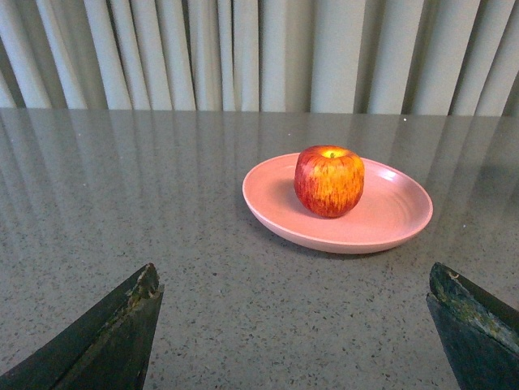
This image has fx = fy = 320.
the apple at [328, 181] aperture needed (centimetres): 6.6
